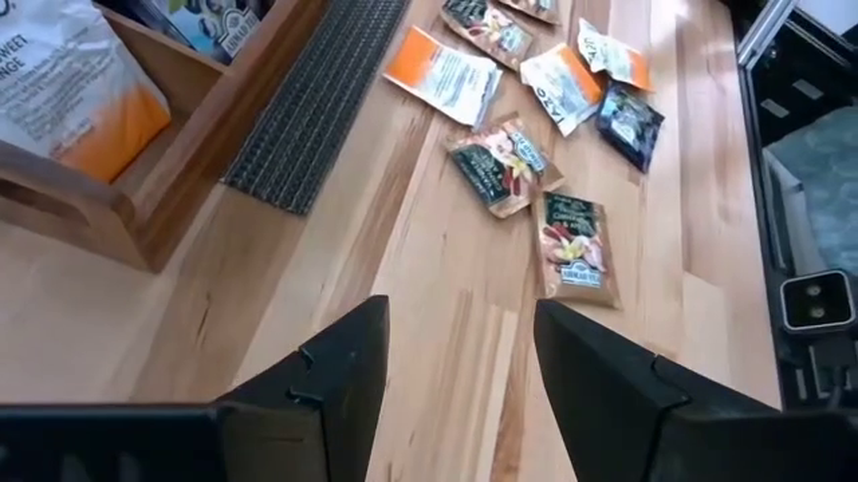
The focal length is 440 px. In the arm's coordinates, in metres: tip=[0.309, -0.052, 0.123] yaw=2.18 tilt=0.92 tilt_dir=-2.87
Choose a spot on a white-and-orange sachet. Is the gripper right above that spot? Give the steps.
White-and-orange sachet: pixel (60, 94)
Going straight down, the gripper lands at: (355, 395)
Gap right in the image ~ -0.135 m
Gap up in the image ~ 0.092 m
Image right, in the arm's axes = (cos(yaw), sin(yaw)) = (cos(2.18), sin(2.18)) = (-0.572, 0.820)
Image up, in the arm's axes = (-sin(yaw), cos(yaw)) = (-0.820, -0.572)
Move = gap right * image right + gap up * image up = -0.135 * (-0.572, 0.820) + 0.092 * (-0.820, -0.572) = (0.002, -0.163) m
Goal = tip + move = (0.309, -0.052) + (0.002, -0.163) = (0.311, -0.215) m
Length of the move = sqrt(0.002**2 + (-0.163)**2) = 0.163 m
Lined up (within 0.02 m)? 0.163 >= 0.02, so no
